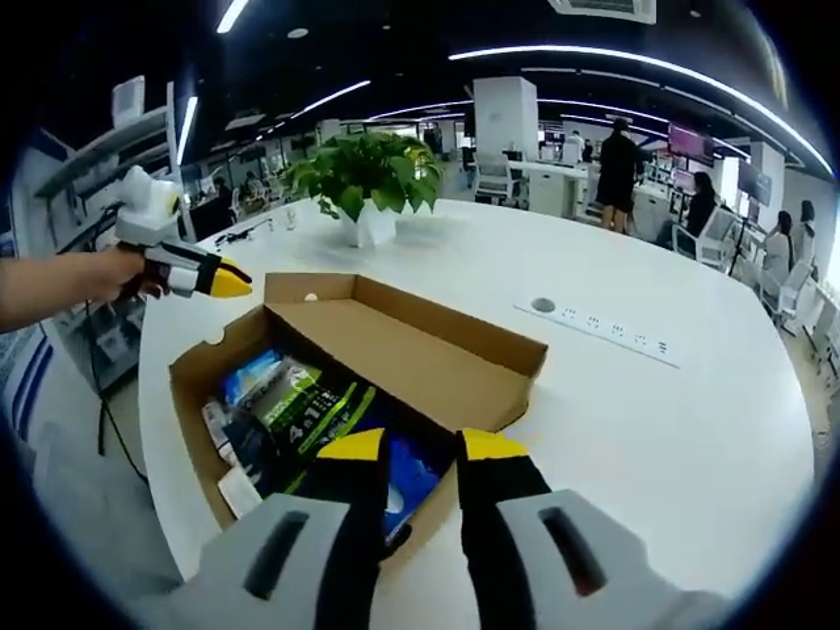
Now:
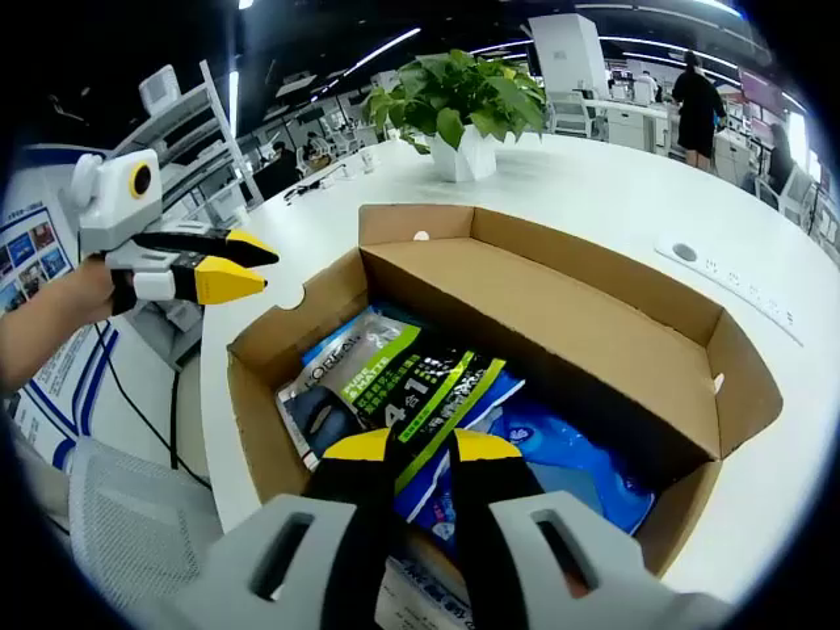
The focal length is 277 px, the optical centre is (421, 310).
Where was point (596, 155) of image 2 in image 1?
[495, 220]
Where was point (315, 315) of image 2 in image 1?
[232, 350]
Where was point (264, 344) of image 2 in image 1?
[196, 367]
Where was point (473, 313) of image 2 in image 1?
[323, 352]
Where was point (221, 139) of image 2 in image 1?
[167, 166]
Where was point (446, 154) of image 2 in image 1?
[350, 223]
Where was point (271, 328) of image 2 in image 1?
[200, 357]
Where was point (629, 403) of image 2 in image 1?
[405, 406]
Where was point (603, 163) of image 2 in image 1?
[495, 228]
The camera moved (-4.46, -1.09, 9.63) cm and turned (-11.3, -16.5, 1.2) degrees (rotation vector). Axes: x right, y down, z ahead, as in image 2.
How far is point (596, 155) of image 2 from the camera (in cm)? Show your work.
In image 1: (495, 220)
Lens distortion: too large to triangulate
Depth by eye ≈ 54.1 cm
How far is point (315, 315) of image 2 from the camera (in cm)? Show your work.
In image 1: (232, 350)
Lens distortion: too large to triangulate
Depth by eye ≈ 23.6 cm
